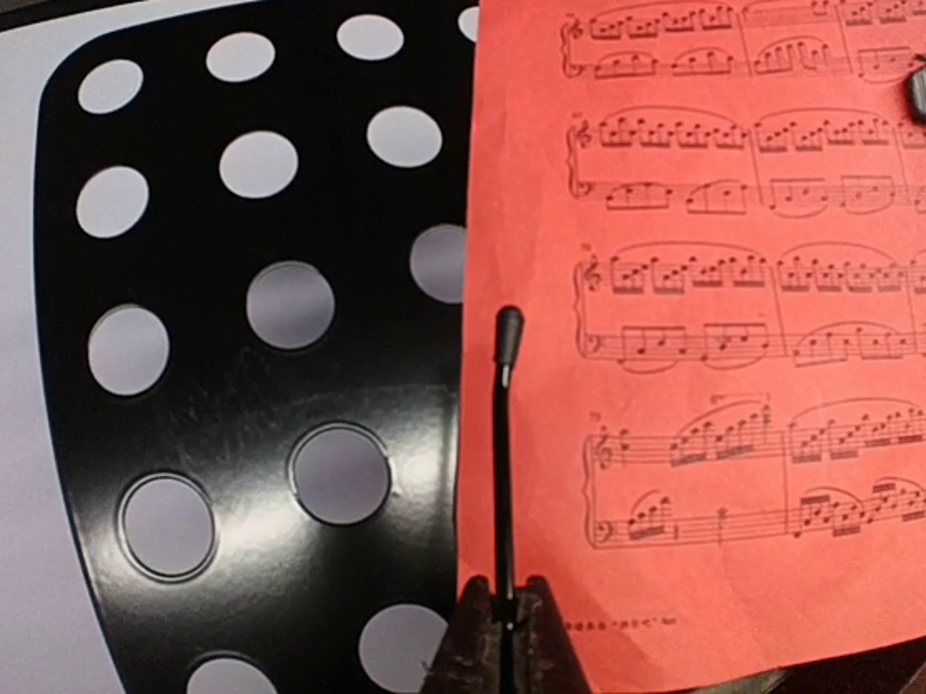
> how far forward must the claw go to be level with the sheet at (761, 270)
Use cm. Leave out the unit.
6.6
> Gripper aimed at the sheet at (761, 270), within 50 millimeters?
no
